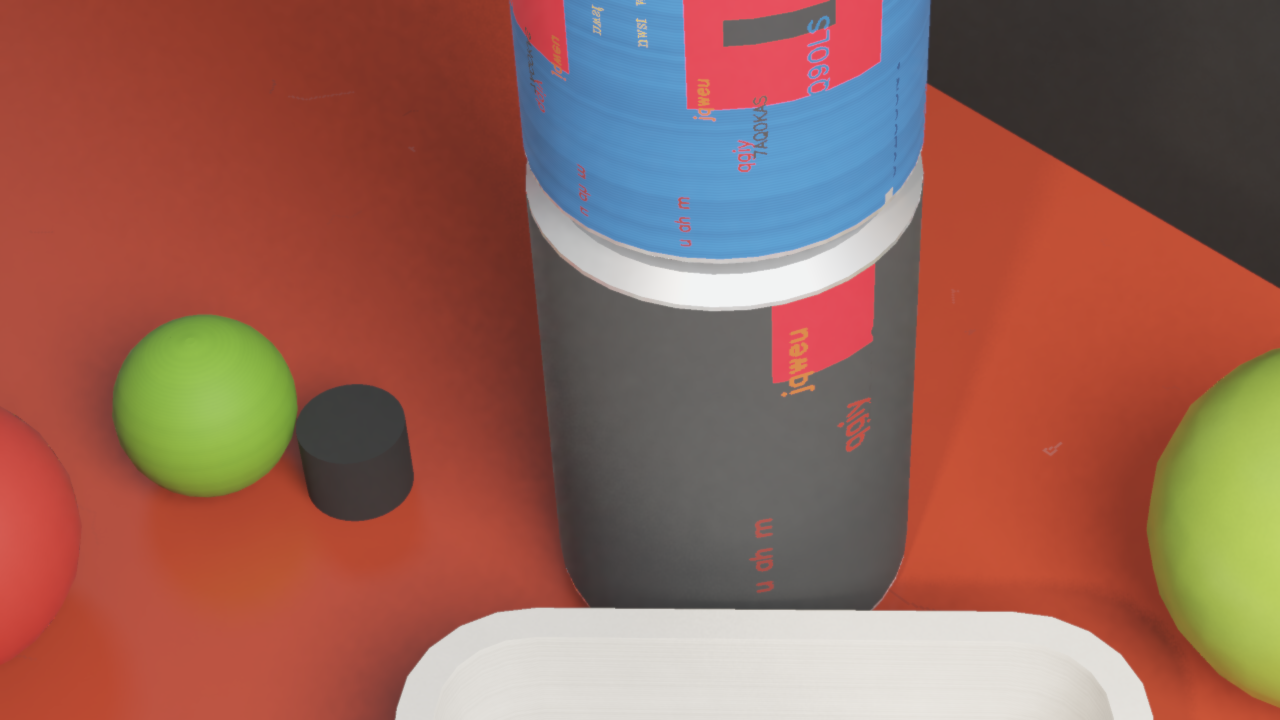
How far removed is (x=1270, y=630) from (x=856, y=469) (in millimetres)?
83

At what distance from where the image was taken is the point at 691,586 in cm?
51.7

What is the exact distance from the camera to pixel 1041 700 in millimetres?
506

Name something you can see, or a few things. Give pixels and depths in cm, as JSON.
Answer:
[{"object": "cap", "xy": [355, 452], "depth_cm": 55.9}]

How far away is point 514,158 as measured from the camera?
654mm

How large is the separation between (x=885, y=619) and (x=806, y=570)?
2.3cm

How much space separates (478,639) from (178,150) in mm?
210

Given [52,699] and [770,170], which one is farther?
[52,699]

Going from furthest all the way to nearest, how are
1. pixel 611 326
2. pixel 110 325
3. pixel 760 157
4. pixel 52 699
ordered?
pixel 110 325 → pixel 52 699 → pixel 611 326 → pixel 760 157

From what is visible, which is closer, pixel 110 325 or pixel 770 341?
pixel 770 341

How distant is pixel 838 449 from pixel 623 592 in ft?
0.20

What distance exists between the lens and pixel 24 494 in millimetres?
519

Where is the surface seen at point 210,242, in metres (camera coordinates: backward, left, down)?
(-0.637, 0.105, -0.029)

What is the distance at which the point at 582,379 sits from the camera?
492 millimetres

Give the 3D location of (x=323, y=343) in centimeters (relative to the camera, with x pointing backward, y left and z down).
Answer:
(-61.0, 7.4, -0.4)

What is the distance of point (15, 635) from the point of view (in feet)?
1.72

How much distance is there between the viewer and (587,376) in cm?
49.0

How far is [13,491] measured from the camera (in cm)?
51.8
